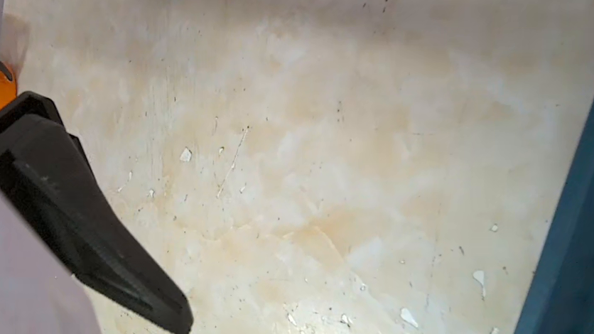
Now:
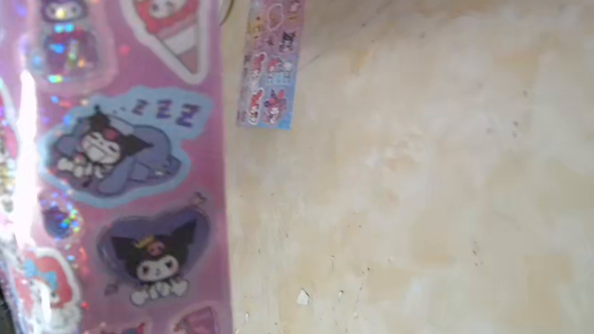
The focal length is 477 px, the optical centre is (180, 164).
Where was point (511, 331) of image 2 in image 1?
[357, 172]
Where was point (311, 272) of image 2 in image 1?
[196, 132]
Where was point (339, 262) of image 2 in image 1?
[223, 122]
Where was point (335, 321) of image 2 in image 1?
[214, 174]
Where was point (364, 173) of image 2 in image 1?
[254, 39]
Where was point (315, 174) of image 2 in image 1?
[207, 40]
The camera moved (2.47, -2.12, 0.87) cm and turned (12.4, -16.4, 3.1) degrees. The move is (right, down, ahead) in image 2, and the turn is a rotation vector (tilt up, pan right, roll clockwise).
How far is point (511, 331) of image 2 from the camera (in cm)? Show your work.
Match in image 1: (357, 172)
Lens distortion: small, but non-square pixels can throw off triangulation
Estimated depth ≈ 22.7 cm
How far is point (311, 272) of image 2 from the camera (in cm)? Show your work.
Match in image 1: (196, 132)
Lens distortion: small, but non-square pixels can throw off triangulation
Estimated depth ≈ 35.8 cm
